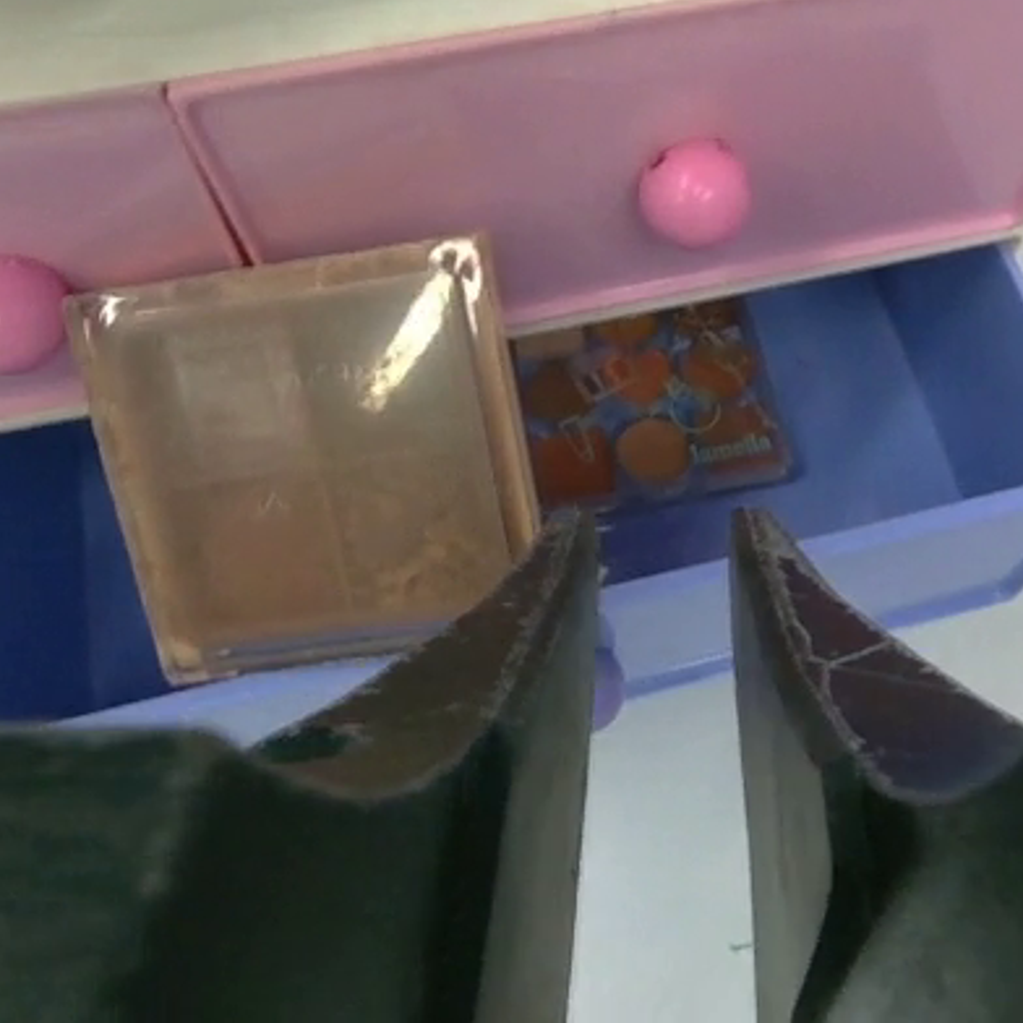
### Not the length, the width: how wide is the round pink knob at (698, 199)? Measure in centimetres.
Approximately 2cm

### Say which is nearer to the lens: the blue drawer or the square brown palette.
The square brown palette

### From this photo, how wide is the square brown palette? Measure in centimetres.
Approximately 7cm

